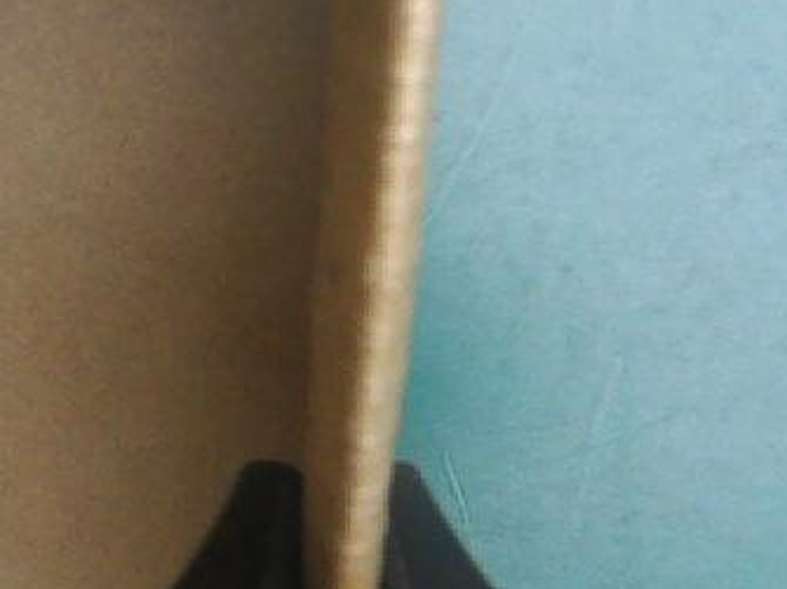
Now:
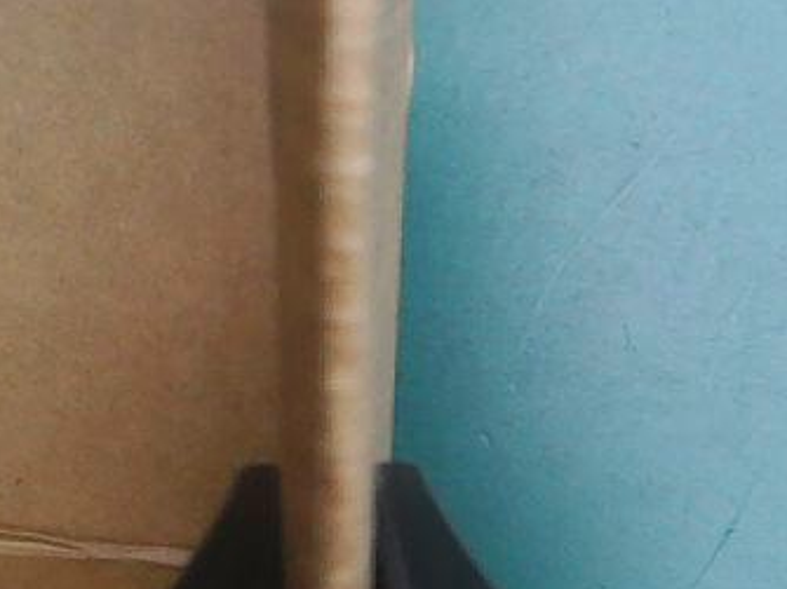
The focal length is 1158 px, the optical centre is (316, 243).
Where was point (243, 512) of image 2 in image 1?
on the gripper
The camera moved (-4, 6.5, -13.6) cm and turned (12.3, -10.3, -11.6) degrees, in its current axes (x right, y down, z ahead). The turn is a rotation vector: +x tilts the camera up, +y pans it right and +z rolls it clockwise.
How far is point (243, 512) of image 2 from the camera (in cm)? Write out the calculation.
Same point in image 1: it moves with the camera, so can't triangulate
Depth by eye ≈ 10.5 cm
